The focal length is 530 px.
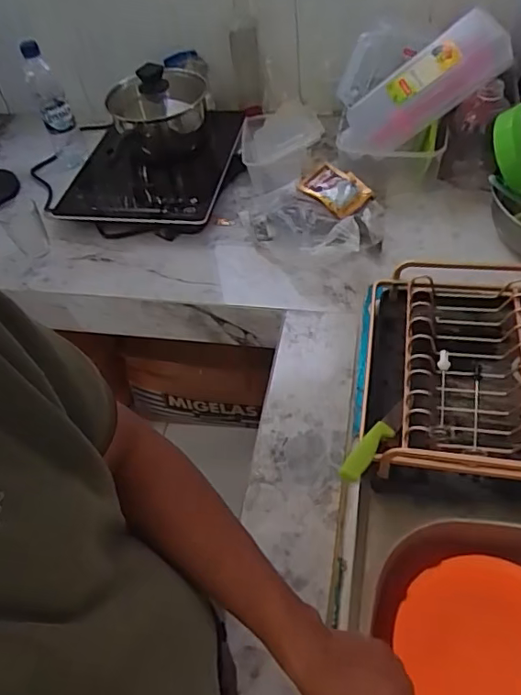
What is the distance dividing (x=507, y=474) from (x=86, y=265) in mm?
691

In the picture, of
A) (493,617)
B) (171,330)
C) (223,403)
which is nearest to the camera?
(493,617)

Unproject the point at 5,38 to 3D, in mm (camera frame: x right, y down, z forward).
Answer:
(-479, -582, 996)

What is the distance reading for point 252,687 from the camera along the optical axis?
51.0 cm

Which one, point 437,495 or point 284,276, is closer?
point 437,495

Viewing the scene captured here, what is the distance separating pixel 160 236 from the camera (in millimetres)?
902

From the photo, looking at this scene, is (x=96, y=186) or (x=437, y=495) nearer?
(x=437, y=495)

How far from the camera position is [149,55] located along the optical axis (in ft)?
3.266

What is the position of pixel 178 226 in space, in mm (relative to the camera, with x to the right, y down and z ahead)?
(-138, -202, 888)

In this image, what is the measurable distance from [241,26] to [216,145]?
0.677 feet

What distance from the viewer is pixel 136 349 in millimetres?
1340

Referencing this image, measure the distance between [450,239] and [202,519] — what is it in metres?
0.646

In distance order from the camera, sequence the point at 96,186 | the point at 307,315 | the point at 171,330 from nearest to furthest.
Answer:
the point at 307,315, the point at 171,330, the point at 96,186

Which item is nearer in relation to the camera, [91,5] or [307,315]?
[307,315]

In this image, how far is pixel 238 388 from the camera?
135.3cm

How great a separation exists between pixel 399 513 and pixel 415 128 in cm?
64.0

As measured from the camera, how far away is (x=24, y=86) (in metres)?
1.065

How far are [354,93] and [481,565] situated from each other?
2.531 ft

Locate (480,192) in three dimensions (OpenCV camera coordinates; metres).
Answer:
(0.384, -0.272, 0.926)

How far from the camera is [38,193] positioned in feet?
3.338

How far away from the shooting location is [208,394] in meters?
1.392

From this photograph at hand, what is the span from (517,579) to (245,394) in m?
0.835

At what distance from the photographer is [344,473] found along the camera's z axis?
0.535 metres
